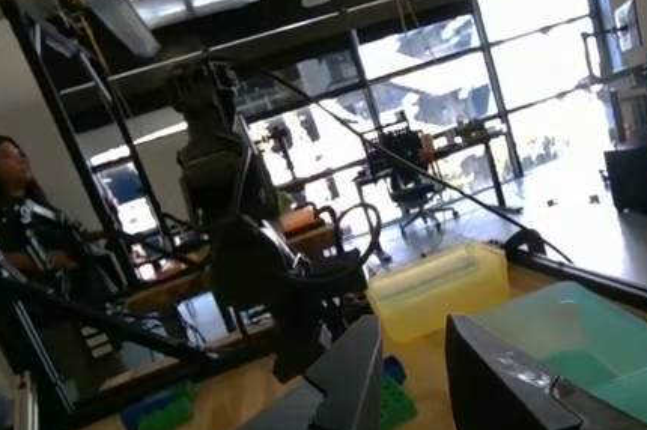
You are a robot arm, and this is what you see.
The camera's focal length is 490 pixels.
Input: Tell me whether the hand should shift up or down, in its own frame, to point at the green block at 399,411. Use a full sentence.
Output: In the tool frame, the vertical direction toward the green block at 399,411 is down.
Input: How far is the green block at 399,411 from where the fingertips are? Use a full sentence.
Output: The green block at 399,411 is located 0.373 m from the end effector's fingertips.
